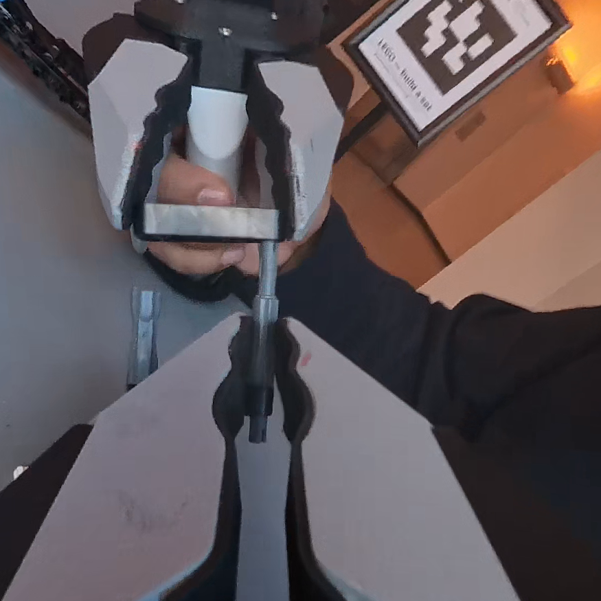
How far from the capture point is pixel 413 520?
0.248 feet

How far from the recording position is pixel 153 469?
0.269ft

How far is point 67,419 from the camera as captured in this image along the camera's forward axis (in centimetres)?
17.5

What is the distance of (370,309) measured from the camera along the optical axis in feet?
1.30

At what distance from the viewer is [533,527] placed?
0.07 meters

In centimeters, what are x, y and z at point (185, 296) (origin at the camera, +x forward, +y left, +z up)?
(28.8, 6.1, 0.0)

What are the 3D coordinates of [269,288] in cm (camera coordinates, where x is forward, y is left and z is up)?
(14.3, 0.8, 0.2)

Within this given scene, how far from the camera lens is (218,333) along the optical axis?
120mm

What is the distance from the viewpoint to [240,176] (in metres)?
0.25

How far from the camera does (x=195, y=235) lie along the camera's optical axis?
14.3cm

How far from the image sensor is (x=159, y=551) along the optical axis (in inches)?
2.70

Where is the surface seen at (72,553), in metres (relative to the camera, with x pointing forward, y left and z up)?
(0.067, 0.030, -0.034)
